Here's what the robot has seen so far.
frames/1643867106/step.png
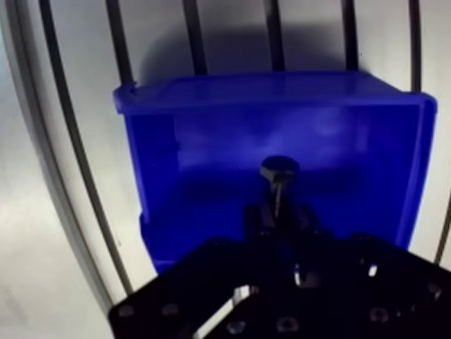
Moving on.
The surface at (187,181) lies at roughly 24.7 centimetres from the camera.
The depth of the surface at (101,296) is 29.8 centimetres.
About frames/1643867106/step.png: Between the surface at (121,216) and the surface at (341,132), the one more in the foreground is the surface at (341,132).
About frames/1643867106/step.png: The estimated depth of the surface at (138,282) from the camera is 29.8 centimetres.
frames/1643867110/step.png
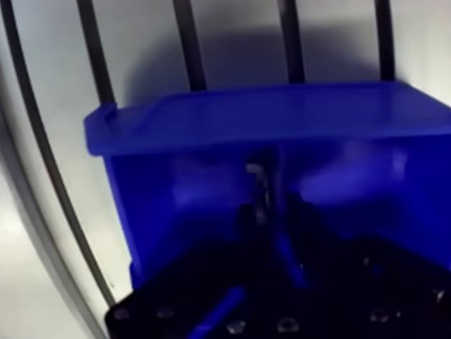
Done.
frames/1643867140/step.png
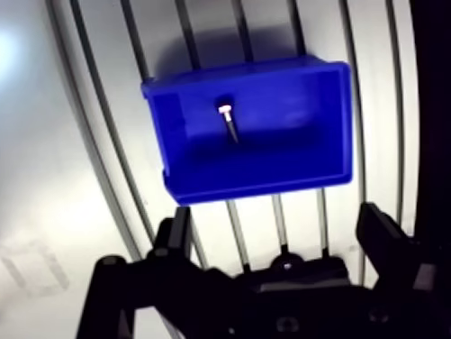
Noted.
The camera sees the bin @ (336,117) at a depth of 28.1 centimetres.
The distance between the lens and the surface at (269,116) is 33.3 centimetres.
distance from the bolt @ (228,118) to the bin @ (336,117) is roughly 10.1 centimetres
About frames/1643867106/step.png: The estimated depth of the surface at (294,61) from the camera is 21.2 centimetres.
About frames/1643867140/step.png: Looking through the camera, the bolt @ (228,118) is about 32.3 centimetres away.
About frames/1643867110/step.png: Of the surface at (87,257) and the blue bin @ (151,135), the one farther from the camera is the surface at (87,257).
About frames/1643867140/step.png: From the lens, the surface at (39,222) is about 37.6 centimetres away.
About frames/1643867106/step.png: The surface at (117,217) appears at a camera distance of 26.7 centimetres.
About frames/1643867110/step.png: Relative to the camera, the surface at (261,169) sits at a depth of 17.0 centimetres.
